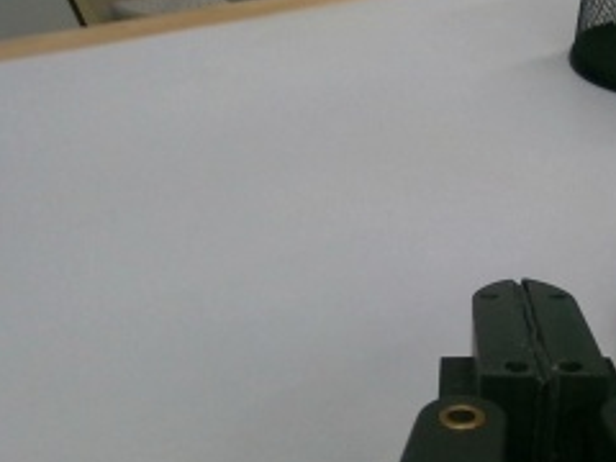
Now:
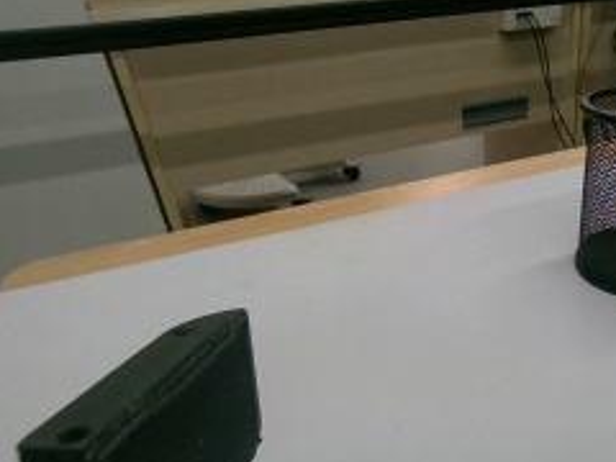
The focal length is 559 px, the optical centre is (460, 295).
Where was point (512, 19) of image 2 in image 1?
out of view
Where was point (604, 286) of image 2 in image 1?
[604, 83]
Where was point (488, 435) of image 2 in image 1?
[490, 223]
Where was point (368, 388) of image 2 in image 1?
[356, 180]
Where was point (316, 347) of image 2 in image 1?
[294, 140]
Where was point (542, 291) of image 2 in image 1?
[537, 87]
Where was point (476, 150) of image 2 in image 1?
out of view
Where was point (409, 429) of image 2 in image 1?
[405, 219]
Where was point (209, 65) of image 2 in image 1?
out of view
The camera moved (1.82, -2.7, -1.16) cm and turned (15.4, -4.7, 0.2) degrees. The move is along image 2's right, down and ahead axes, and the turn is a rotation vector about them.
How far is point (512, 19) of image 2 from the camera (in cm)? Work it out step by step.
In image 1: out of view, so can't triangulate
Estimated depth: about 146.4 cm
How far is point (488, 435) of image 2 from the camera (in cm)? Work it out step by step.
In image 1: (490, 223)
Lens distortion: small
Without the rotation = (490, 223) rotated by (-15.4, 4.7, -0.2) degrees = (537, 374)
Shift in y = 374 - 435 = -61 px
Pixels from centre = 374 - 295 = 79 px
Depth = (focal length * move down - pixels from centre * move ahead) / shift = (559 * (-2.7) - 79 * (-1.16)) / (-61) = (-1509.3 - (-91.64)) / (-61) = -1417.66 / (-61) = 23.2 cm
